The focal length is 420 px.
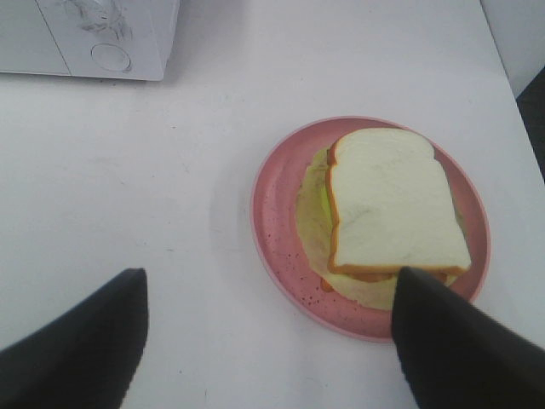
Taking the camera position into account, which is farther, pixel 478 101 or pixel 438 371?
pixel 478 101

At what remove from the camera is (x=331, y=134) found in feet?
1.378

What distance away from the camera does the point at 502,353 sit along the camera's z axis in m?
0.077

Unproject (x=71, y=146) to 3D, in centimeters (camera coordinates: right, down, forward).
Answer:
(-19.4, -4.1, 41.6)

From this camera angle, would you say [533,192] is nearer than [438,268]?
No

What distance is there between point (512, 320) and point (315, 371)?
176 mm

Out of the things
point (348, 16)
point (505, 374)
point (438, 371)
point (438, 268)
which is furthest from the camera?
point (348, 16)

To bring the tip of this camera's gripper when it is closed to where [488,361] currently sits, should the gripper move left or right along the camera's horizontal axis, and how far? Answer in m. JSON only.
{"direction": "right", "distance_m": 0.038}

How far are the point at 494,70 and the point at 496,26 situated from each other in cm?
6.8

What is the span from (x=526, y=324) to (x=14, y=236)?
444 millimetres

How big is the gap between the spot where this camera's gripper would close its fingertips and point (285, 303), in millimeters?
246

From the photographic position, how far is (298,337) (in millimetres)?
345

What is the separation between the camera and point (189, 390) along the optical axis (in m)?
0.322

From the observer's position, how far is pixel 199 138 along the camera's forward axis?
430 millimetres

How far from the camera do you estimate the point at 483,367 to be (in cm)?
7.8

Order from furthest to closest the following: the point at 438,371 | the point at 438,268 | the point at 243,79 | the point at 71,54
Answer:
the point at 243,79, the point at 71,54, the point at 438,268, the point at 438,371

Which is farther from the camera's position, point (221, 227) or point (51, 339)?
point (221, 227)

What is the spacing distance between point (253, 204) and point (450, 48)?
331 millimetres

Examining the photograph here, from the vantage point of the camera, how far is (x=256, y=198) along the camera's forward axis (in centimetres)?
37.8

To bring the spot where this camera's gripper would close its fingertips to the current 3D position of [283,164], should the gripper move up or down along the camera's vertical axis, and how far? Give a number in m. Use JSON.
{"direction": "up", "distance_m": 0.054}

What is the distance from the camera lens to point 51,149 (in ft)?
1.353

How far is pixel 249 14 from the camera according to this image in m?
0.520

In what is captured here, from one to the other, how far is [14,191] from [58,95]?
11.3 cm

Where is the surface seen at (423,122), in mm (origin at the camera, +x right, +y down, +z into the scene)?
(164, -71, 462)

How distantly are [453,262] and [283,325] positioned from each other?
0.142 meters

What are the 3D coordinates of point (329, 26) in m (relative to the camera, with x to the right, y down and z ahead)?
(0.070, -0.196, 0.519)

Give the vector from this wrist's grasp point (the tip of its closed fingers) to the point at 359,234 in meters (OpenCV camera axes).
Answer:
(0.069, 0.006, 0.216)
